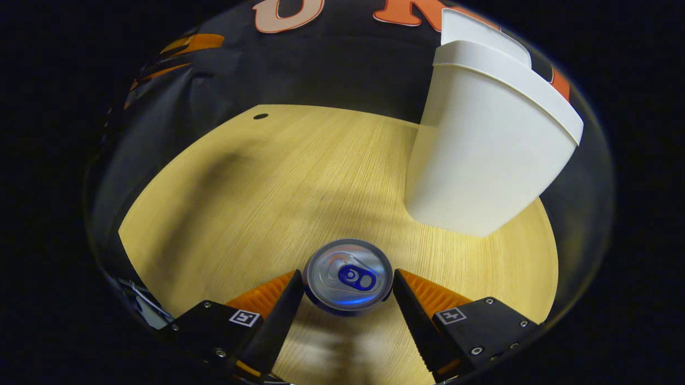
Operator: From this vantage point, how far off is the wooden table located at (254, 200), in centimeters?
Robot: Roughly 24.7 centimeters.
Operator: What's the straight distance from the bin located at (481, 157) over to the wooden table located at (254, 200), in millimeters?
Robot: Roughly 297 millimeters.
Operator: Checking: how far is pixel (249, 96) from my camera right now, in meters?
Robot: Roughly 0.471 meters.
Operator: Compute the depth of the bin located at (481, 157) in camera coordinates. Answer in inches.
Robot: Roughly 5.1 inches.
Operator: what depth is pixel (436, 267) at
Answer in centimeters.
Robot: Roughly 18.6 centimeters.
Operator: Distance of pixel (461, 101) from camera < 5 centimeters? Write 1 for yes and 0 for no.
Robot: 0
